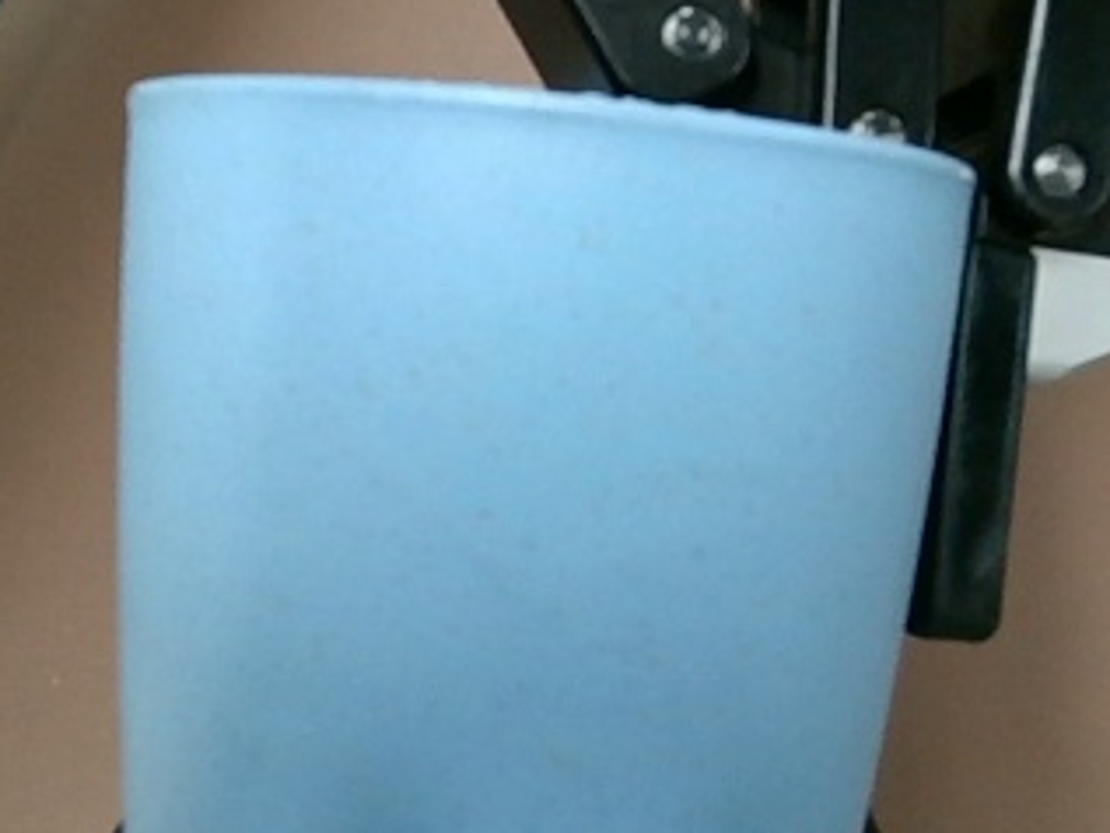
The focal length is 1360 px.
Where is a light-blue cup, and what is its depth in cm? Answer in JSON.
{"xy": [530, 400], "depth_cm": 9.9}
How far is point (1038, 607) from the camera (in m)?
0.526
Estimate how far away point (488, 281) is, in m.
0.097
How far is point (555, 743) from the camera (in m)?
0.104
